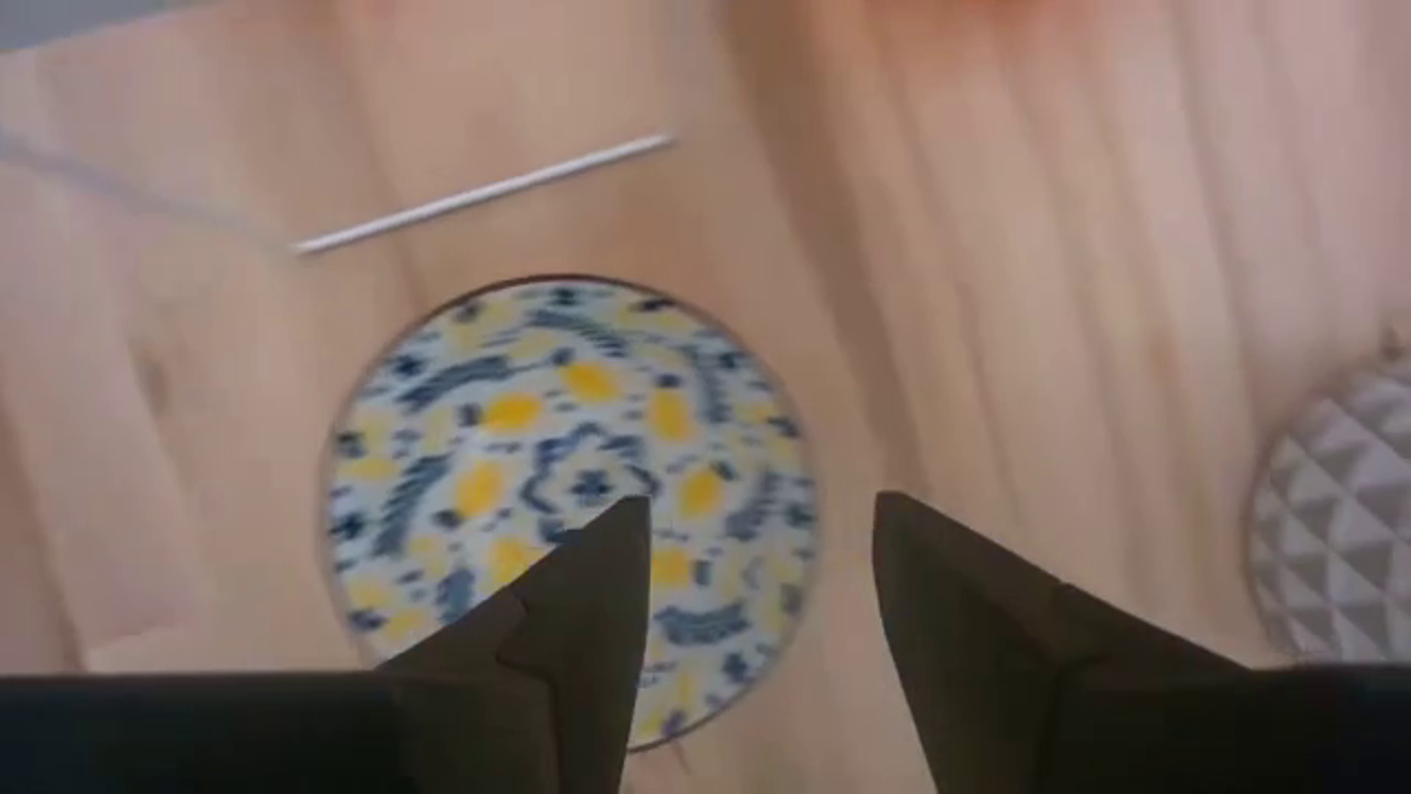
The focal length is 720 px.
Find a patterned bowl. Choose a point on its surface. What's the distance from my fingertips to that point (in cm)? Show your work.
Where the fingertips would meet: at (769, 524), depth ≈ 10.9 cm
Patterned bowl: at (565, 398), depth ≈ 21.4 cm
Ahead = object depth - fingertip depth = 21.4 - 10.9 = 10.5 cm
Right of the fingertips ≈ -5.1 cm
Down from the fingertips ≈ -2.0 cm
Distance = √(ahead² + right² + down²) = √(10.5² + (-5.1)² + (-2.0)²) = 11.8 cm
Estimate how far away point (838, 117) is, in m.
0.227
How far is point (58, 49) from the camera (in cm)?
21.3
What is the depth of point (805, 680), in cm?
23.6
